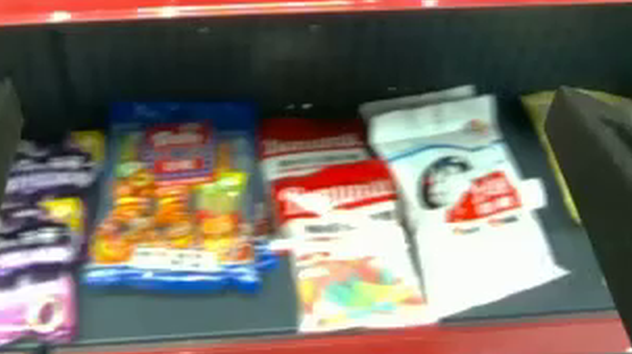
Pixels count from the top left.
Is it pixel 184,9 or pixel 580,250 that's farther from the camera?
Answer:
pixel 580,250
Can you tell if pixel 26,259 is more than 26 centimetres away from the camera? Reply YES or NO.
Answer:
YES.
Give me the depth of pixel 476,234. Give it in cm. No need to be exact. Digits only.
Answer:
69
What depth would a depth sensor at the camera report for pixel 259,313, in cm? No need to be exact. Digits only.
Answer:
64
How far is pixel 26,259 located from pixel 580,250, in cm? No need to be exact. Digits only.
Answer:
55
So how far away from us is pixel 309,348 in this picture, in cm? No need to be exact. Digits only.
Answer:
64
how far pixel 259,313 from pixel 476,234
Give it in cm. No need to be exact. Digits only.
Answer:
22
